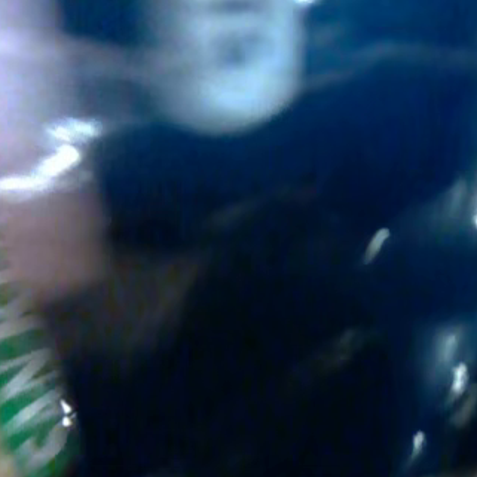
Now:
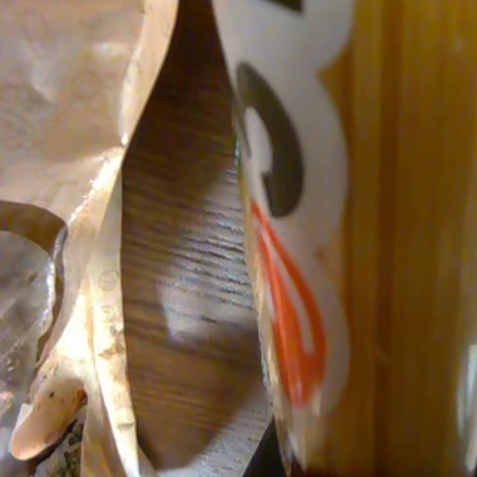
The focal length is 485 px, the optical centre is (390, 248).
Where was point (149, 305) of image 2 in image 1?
out of view
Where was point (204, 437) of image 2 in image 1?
out of view
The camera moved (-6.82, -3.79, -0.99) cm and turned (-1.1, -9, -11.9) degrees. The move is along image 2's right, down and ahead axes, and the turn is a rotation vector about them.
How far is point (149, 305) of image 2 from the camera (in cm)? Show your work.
Match in image 1: out of view, so can't triangulate
Depth by eye: about 12.1 cm
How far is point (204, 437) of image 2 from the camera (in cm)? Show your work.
Match in image 1: out of view, so can't triangulate
Depth by eye: about 13.8 cm
